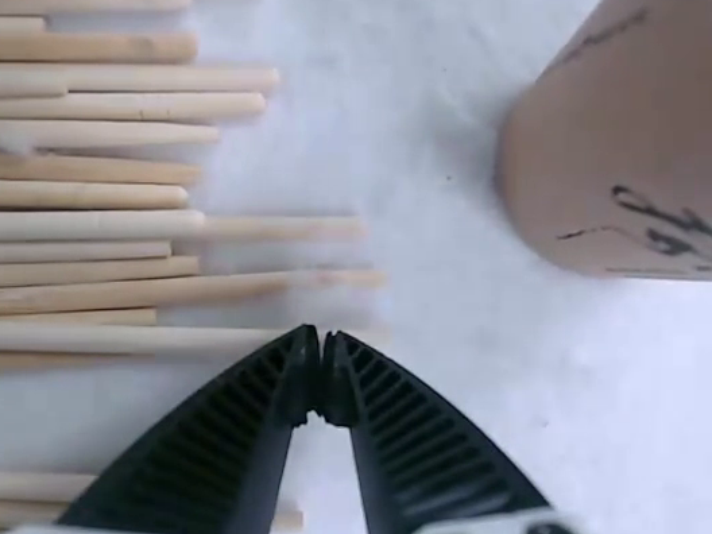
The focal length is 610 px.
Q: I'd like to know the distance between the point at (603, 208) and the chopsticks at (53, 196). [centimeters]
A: 11.3 cm
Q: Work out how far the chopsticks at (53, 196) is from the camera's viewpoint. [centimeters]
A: 13.3 cm
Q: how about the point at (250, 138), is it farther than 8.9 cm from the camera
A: yes
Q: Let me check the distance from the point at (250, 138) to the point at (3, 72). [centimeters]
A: 5.4 cm
